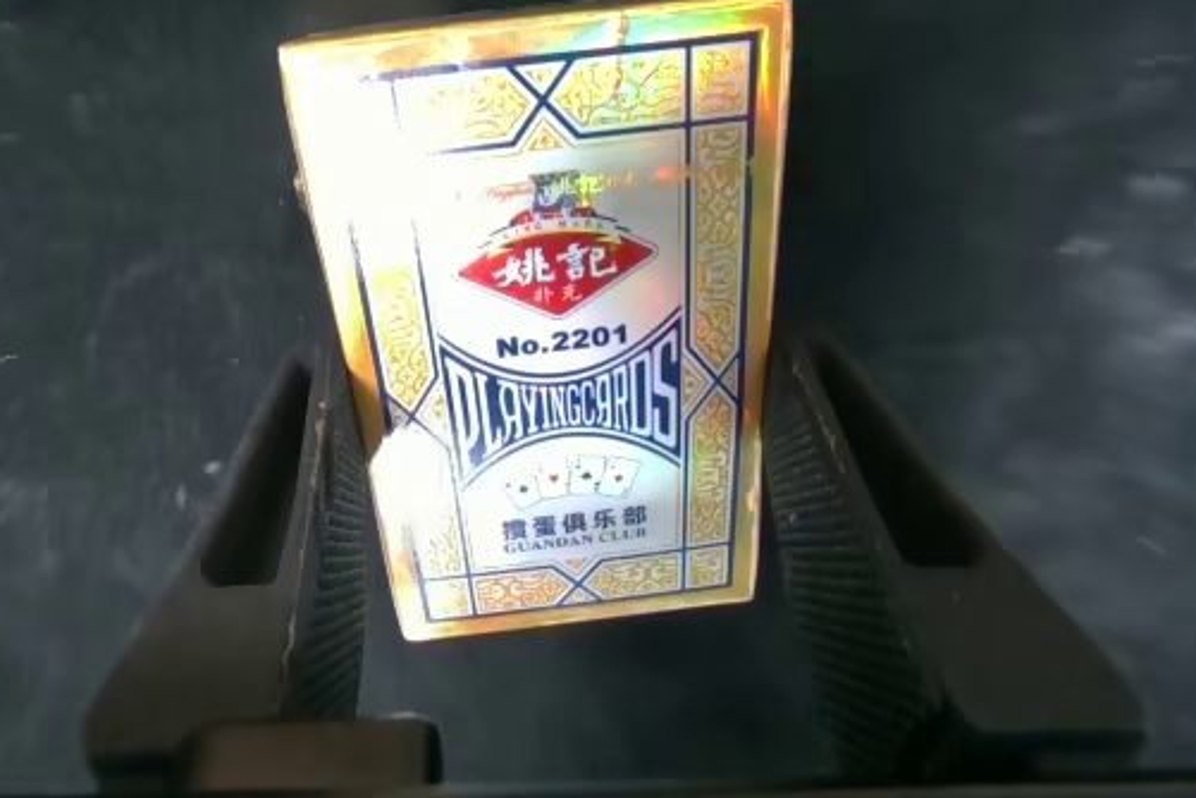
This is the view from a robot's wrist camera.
is the playing-card box at x=555, y=323 over 100 millimetres wide
Reply YES or NO. Answer: NO
What's the z-distance of the playing-card box at x=555, y=323 from the camera? I need it in mm. Answer: About 102 millimetres from the camera.
